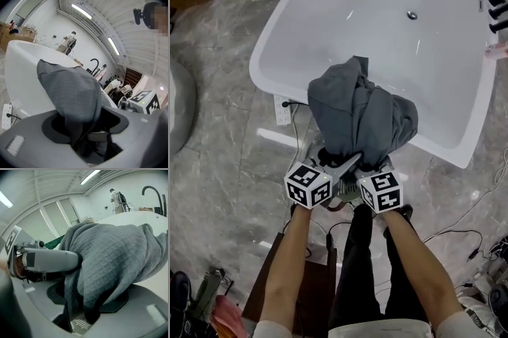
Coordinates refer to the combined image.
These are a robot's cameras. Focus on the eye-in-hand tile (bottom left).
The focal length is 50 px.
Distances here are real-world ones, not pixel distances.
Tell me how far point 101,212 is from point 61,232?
2.99 metres

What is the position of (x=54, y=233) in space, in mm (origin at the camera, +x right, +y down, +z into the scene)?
(-1532, -1054, 2308)

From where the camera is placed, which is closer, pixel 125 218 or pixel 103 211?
pixel 125 218

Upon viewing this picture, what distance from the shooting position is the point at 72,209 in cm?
245.9

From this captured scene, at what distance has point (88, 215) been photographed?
2.85 m

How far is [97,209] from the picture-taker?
2.78 m

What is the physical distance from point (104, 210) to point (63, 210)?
2.56 meters

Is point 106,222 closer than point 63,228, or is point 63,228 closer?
point 106,222

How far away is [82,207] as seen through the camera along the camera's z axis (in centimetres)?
251.4

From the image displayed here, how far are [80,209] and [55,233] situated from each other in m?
2.18

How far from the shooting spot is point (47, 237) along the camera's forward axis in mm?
2193

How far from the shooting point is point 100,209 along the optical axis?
8.421 feet

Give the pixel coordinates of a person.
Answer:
(115, 198)

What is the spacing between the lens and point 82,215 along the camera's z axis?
2.70 m

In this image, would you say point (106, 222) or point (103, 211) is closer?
point (106, 222)

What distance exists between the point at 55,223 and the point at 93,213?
2720 mm

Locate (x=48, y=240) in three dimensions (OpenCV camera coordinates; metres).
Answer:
(-1.803, -0.647, 2.248)

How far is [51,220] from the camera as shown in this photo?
2.08 metres
